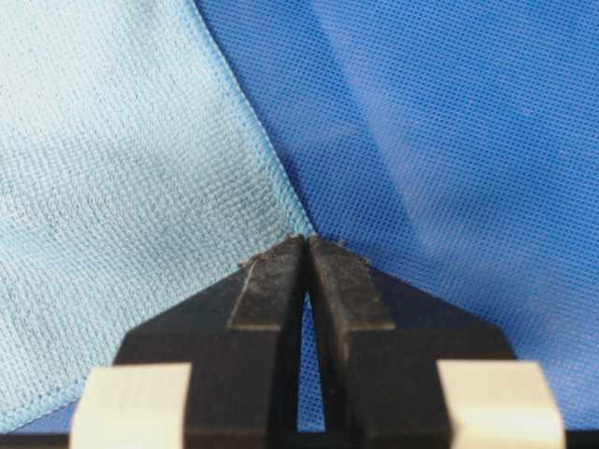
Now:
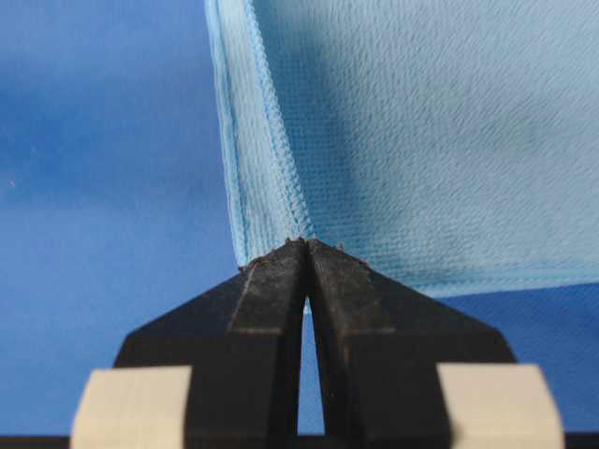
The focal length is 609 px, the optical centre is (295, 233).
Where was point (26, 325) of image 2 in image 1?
out of view
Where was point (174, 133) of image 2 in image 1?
out of view
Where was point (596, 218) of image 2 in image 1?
out of view
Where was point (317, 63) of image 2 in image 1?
out of view
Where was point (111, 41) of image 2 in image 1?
out of view
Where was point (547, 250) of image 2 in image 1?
out of view
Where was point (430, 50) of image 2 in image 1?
out of view
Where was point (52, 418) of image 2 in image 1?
out of view
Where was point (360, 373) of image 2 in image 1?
on the gripper
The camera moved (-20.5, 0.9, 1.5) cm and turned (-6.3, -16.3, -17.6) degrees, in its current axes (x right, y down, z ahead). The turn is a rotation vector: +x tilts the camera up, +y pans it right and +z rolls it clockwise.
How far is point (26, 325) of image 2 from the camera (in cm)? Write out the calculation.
In image 1: out of view, so can't triangulate
Depth by eye ≈ 22.6 cm
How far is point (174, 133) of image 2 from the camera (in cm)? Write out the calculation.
In image 1: out of view, so can't triangulate
Depth by eye ≈ 21.3 cm
